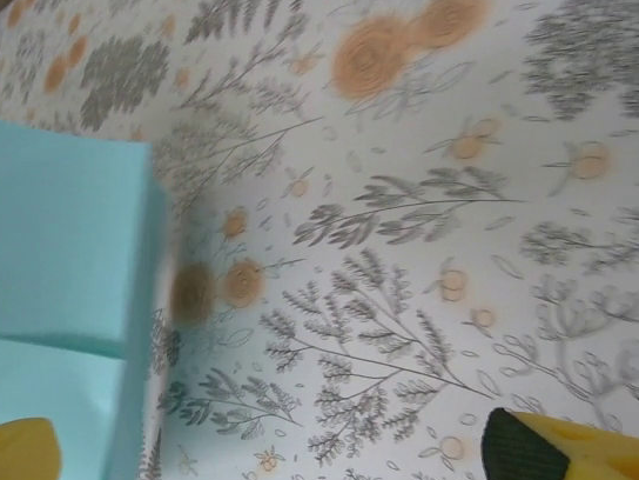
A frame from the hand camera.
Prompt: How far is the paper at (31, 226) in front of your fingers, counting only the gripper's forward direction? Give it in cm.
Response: 11.7

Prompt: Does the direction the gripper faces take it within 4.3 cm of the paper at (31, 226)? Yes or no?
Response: no

